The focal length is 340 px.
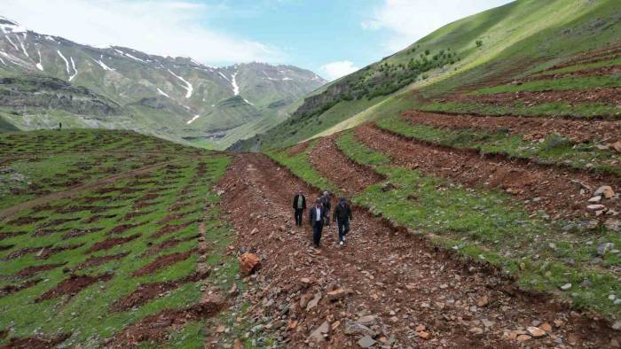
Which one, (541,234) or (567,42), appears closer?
(541,234)

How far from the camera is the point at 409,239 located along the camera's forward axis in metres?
20.6

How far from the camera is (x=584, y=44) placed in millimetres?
50906

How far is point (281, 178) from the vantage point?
5081 centimetres

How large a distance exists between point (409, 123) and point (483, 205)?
29.7 meters

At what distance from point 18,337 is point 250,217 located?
17819mm

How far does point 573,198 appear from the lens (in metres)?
17.2

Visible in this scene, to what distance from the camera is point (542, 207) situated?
58.5 ft

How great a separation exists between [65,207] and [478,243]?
62.2 meters

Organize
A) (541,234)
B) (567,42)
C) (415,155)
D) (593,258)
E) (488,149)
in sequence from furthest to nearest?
1. (567,42)
2. (415,155)
3. (488,149)
4. (541,234)
5. (593,258)

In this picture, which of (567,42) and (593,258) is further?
(567,42)

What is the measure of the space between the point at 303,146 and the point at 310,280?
50.1 meters

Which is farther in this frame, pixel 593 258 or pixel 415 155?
pixel 415 155

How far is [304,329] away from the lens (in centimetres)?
1406

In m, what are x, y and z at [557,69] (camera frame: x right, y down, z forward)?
(30.78, -13.10, 42.72)

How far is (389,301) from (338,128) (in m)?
66.6

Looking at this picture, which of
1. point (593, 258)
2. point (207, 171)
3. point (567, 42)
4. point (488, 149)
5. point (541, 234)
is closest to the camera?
point (593, 258)

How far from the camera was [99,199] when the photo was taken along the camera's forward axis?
58.9 meters

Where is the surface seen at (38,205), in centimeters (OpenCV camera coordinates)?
(-4619, 520, 5825)

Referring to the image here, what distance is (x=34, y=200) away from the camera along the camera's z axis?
2429 inches

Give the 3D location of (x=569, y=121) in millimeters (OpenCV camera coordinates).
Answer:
(19497, -3966, 25766)

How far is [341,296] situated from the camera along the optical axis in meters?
14.9

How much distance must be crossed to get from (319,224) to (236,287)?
251 inches
